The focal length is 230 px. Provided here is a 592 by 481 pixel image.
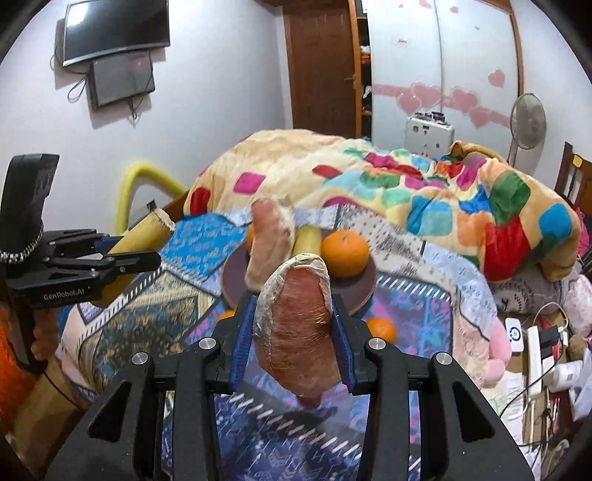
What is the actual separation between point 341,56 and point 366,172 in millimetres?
2163

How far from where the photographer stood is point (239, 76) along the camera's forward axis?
1618 mm

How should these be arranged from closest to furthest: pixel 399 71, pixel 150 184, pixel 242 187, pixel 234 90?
1. pixel 242 187
2. pixel 150 184
3. pixel 399 71
4. pixel 234 90

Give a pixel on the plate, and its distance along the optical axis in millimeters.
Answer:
(366, 292), 241 millimeters

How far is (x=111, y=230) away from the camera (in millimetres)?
1011

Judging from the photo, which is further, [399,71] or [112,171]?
[399,71]

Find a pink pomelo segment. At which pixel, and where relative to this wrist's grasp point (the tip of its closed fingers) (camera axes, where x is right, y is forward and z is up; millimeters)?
(296,329), offset (2, -22, -5)

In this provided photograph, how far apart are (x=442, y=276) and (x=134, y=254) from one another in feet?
1.208

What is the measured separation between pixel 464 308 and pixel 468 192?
1.415 feet

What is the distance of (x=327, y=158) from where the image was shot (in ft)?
2.420

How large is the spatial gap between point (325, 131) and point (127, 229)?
229.8 cm

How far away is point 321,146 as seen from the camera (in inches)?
34.01

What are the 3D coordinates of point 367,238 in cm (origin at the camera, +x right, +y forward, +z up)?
(15.3, 42.9, 1.4)

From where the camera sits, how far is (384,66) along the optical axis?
1.335 metres

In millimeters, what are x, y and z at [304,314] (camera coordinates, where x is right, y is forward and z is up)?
(7, 108, -34)

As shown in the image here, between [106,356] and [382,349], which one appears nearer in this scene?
[382,349]

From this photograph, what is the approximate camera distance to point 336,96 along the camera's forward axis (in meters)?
2.127

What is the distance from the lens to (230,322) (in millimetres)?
91

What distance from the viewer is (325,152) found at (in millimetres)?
789
